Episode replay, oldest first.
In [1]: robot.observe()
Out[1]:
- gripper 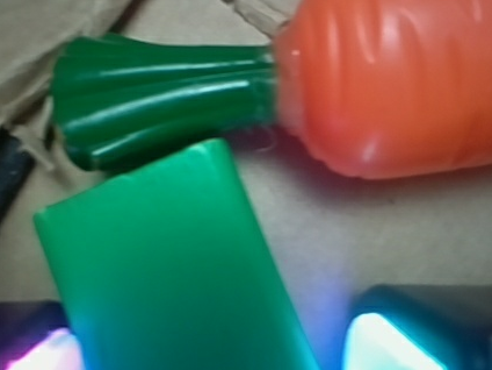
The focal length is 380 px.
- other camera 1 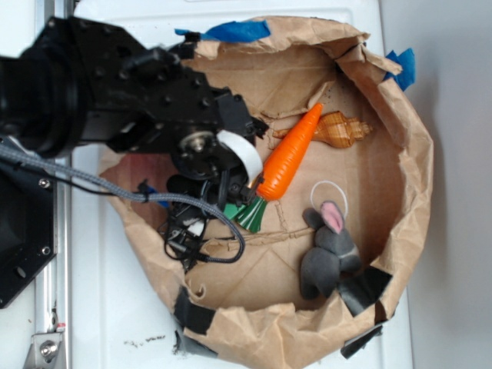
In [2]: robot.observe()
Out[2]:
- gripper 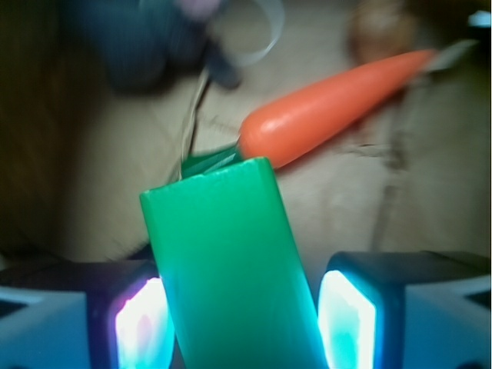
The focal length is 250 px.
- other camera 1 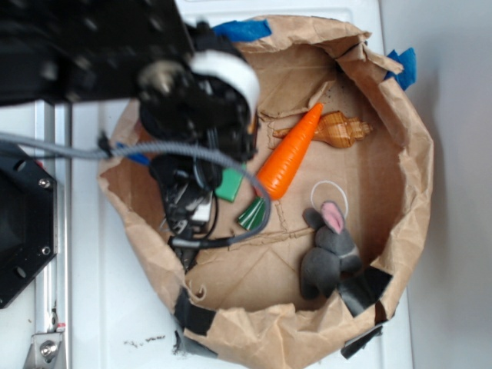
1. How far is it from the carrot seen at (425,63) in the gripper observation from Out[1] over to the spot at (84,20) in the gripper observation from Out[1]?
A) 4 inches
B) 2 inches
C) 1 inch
B
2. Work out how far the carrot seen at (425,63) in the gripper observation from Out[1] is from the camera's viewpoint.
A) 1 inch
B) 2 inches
B
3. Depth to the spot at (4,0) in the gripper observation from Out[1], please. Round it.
3 inches
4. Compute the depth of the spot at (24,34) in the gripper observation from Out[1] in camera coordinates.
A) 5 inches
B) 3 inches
B
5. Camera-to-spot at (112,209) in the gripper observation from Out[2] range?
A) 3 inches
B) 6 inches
B
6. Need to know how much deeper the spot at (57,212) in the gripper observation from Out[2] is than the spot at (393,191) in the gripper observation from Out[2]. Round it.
1 inch
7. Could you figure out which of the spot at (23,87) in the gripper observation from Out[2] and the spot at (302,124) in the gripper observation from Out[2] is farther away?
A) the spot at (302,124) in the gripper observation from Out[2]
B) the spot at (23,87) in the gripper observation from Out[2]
B
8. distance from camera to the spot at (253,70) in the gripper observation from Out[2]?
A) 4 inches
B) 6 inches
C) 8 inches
B
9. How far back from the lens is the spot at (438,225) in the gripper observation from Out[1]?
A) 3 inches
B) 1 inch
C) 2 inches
A
